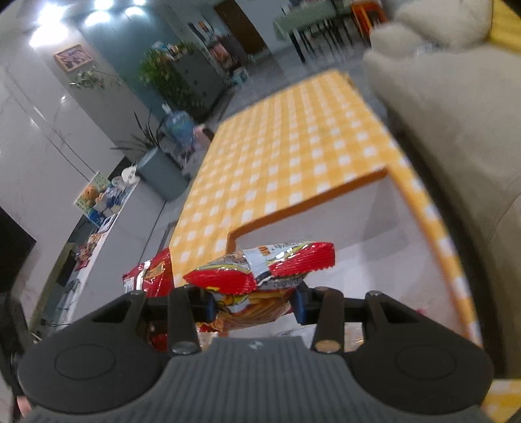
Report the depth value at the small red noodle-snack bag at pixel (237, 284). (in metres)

The depth is 0.092m.

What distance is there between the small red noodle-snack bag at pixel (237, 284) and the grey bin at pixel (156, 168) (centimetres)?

About 179.9cm apart.

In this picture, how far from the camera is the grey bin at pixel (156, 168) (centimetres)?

Estimated at 168.1cm.

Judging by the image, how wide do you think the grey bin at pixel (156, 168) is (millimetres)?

It measures about 253mm.

